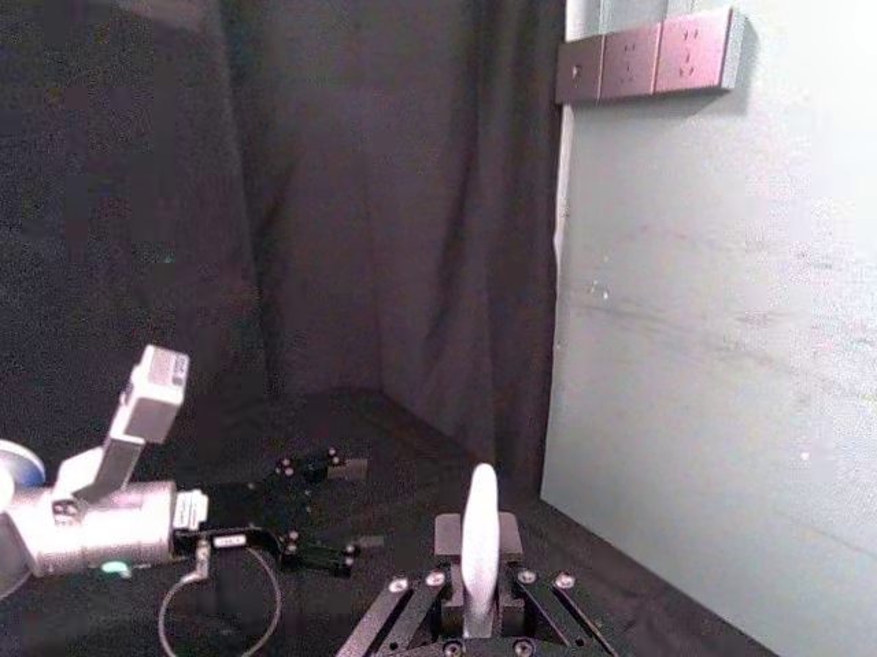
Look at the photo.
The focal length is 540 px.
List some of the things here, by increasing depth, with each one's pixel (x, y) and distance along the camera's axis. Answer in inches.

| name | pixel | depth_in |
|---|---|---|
| power outlet strip | [694, 52] | 25.7 |
| black curtain | [124, 225] | 27.4 |
| black curtain | [399, 156] | 32.4 |

